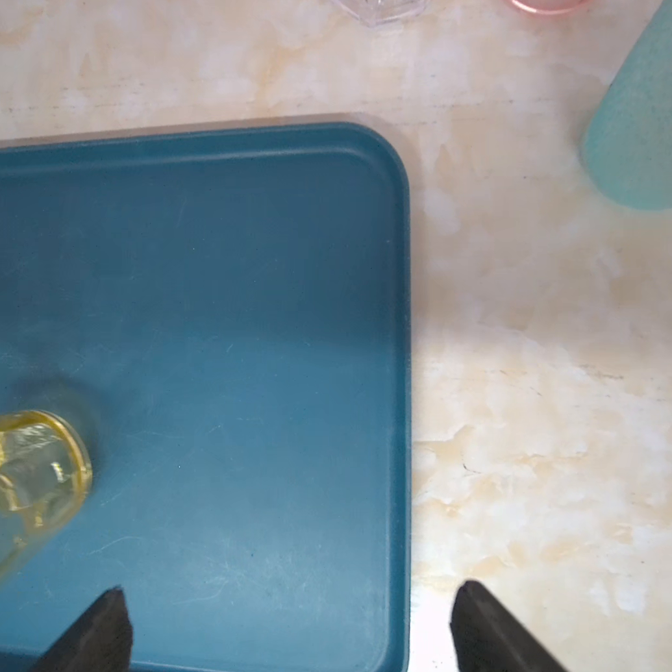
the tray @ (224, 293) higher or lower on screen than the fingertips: higher
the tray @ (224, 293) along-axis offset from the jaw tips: 16 cm
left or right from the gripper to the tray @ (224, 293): left
